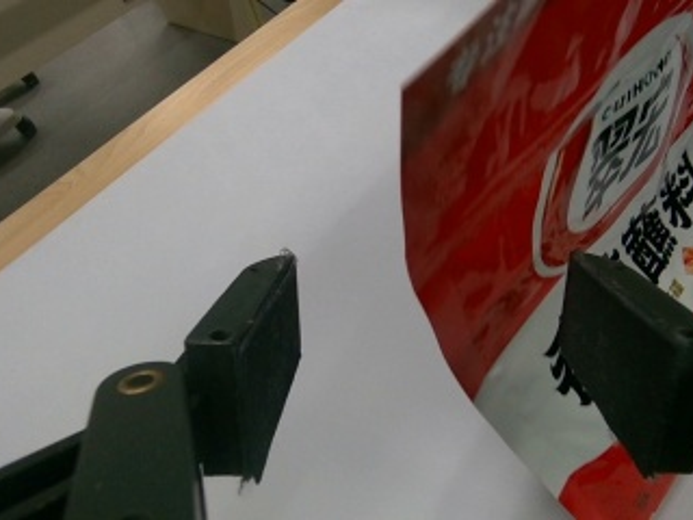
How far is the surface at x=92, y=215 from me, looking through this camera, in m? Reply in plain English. Depth: 0.370 meters.
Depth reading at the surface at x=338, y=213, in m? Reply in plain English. Approximately 0.315 meters.
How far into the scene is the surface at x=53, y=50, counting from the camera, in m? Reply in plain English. Estimated at 1.220 meters.
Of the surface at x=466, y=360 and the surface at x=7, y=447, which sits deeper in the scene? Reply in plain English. I think the surface at x=7, y=447.
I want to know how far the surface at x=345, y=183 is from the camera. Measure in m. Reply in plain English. Close to 0.331 meters.
